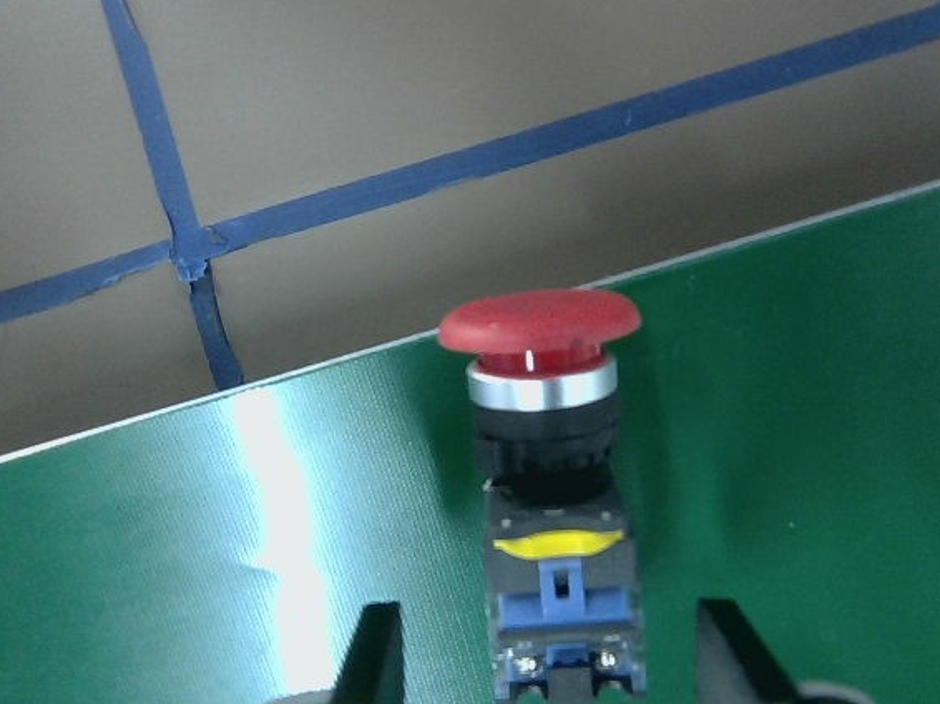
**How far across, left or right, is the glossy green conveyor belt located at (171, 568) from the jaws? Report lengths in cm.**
left: 8.8 cm

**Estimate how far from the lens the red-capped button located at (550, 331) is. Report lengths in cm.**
14.8 cm

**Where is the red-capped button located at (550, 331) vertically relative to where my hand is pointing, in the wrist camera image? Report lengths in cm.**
up: 6.5 cm

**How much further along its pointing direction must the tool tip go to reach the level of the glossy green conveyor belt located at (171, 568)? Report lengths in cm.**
2.5 cm

